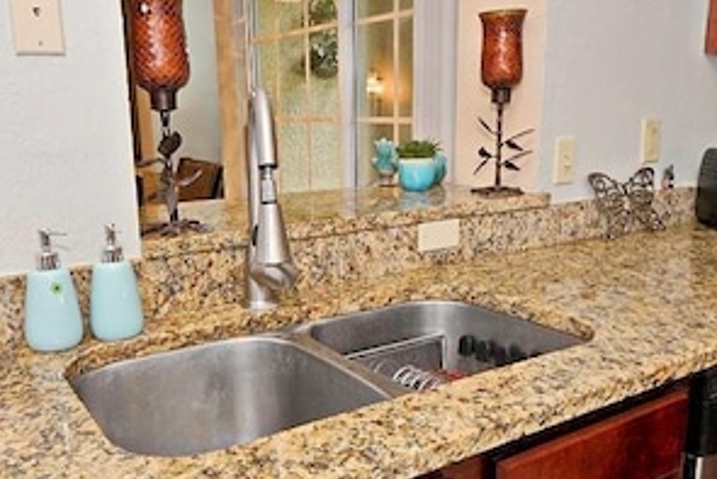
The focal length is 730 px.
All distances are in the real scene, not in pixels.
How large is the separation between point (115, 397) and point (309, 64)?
2.30 metres

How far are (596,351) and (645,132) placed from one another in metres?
1.05

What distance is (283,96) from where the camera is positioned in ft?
11.2

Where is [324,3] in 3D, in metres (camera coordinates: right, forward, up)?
(-0.14, 2.99, 0.95)

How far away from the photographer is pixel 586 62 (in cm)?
179

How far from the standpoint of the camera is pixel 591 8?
69.7 inches

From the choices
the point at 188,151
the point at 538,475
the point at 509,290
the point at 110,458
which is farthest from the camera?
the point at 188,151

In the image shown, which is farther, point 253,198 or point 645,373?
point 253,198

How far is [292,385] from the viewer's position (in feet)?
3.87

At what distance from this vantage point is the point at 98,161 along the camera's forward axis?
3.79 feet

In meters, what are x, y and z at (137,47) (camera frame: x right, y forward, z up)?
(-0.36, 1.20, 0.31)

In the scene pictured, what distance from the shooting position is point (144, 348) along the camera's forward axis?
1.12 meters

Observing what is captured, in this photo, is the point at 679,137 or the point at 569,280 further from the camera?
the point at 679,137

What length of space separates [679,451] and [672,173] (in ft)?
3.50

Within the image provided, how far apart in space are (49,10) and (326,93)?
6.64 ft

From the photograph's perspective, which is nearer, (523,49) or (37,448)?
(37,448)

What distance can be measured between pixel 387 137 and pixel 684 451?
5.79 feet

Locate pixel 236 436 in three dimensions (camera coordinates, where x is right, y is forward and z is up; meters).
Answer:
(-0.20, 1.18, -0.32)

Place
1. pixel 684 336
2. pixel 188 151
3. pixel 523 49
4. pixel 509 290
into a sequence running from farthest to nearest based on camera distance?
pixel 188 151, pixel 523 49, pixel 509 290, pixel 684 336

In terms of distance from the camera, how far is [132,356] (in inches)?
43.7

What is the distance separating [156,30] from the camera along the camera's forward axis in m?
1.19

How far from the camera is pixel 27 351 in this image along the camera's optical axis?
3.54 ft

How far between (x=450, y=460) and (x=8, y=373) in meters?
0.63
